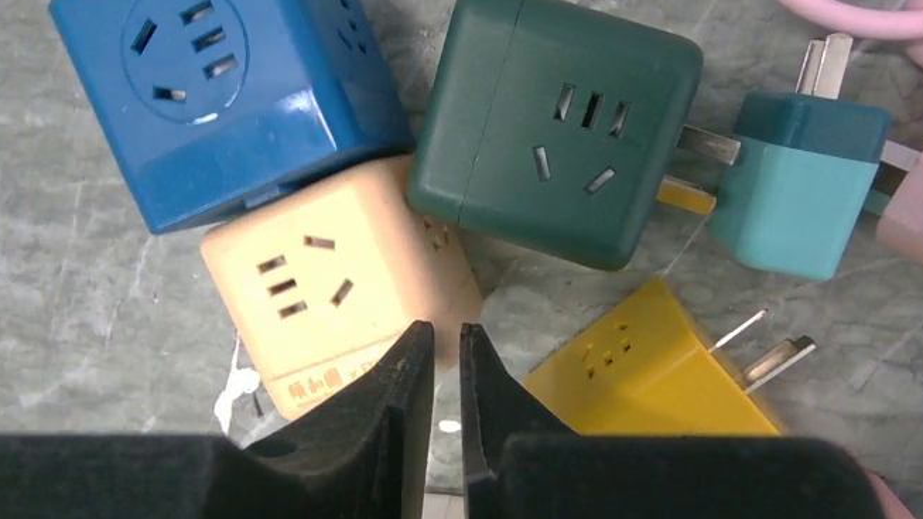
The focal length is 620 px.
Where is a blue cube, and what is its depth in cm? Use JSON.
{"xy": [218, 37], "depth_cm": 13.7}
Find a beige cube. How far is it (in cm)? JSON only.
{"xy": [335, 267], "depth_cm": 15.1}
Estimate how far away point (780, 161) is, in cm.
15.0
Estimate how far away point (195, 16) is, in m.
0.138
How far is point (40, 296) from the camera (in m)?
0.234
